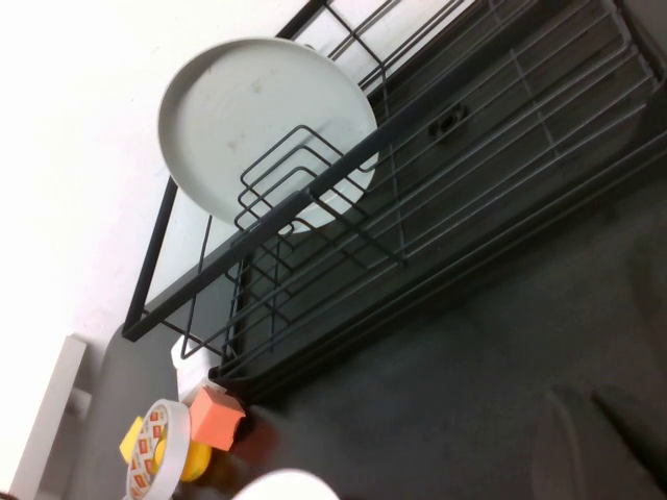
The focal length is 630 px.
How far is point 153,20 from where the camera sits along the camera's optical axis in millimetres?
637

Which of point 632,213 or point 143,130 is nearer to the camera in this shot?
point 632,213

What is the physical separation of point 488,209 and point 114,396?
1.706 feet

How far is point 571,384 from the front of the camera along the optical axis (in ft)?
1.113

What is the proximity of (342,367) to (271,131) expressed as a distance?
0.211 m

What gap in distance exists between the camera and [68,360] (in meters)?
0.963

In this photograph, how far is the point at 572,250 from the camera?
38.4 cm

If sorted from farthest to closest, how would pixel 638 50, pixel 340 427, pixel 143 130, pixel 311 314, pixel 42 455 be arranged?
pixel 42 455 → pixel 143 130 → pixel 311 314 → pixel 340 427 → pixel 638 50

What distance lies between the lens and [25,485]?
831 mm

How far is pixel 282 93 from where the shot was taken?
0.521m

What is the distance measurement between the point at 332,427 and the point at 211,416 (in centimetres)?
13.3

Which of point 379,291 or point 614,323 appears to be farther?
point 379,291

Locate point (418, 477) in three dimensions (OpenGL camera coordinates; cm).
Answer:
(5.2, -12.8, -37.9)

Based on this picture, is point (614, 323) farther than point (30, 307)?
No

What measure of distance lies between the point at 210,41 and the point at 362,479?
46.8cm

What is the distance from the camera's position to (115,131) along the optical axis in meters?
0.719

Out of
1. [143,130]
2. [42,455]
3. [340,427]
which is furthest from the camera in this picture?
[42,455]

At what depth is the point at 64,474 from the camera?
0.750 m

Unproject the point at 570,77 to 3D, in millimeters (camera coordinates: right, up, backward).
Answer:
(172, 134, -459)

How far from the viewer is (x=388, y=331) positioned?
0.465m

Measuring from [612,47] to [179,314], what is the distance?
52.1 cm

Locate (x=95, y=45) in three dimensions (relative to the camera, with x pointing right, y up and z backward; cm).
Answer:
(-24.0, 22.2, -64.9)

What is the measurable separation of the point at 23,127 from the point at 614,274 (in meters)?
0.628
